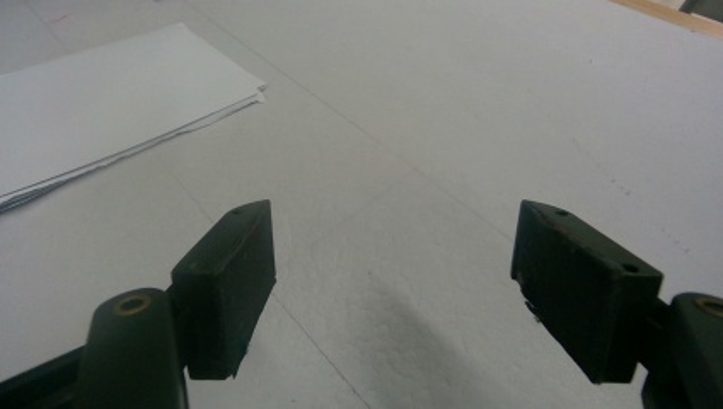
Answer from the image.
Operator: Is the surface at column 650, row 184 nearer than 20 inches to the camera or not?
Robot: Yes.
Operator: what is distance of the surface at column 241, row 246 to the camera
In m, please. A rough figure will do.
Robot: 0.08 metres.
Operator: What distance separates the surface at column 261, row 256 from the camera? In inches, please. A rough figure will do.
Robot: 4 inches.
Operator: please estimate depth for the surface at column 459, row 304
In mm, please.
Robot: 141 millimetres.
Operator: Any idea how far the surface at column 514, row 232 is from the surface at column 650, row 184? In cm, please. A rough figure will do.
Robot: 9 centimetres.
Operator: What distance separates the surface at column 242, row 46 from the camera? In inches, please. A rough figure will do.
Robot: 10 inches.
